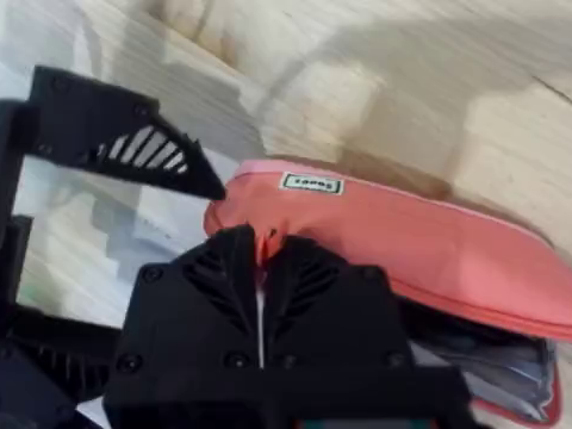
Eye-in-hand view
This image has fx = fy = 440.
- From where this photo was taken, how far away is point (x=86, y=331) in millimetres? Digits only.
= 237
- How far from the camera would you say point (x=318, y=381) is in millimetres? Digits only.
= 101
- How far is point (x=318, y=381) located from point (x=14, y=355) in millimetres? Digits only.
= 182
- Which is nearer to us in this shot, point (x=548, y=138) or point (x=6, y=143)?
= point (x=6, y=143)
- Say the depth of point (x=445, y=91). In millimetres, please. Digits only.
= 278
